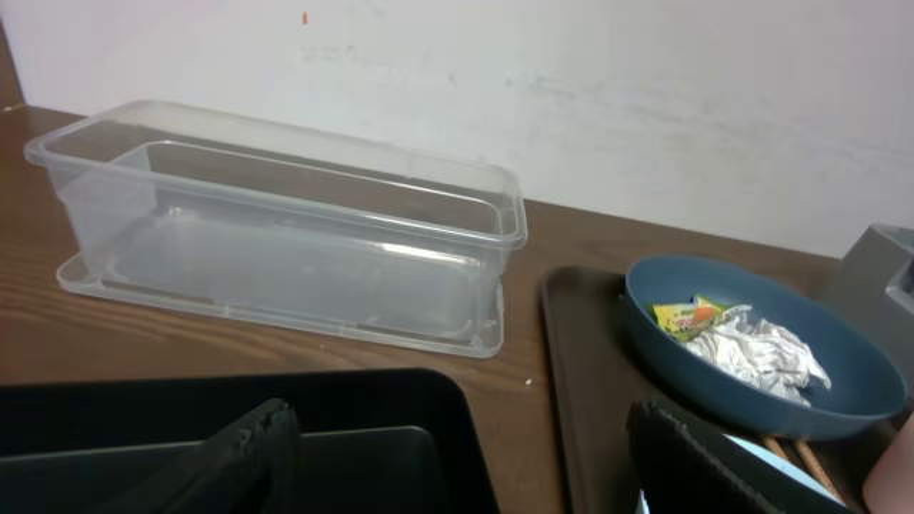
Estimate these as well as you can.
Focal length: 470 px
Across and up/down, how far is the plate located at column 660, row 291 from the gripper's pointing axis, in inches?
right: 7.3 inches and down: 5.7 inches
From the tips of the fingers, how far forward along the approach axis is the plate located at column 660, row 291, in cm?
29.9 centimeters
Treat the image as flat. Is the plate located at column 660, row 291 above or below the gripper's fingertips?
above
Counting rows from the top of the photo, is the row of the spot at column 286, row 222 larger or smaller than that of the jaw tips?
smaller
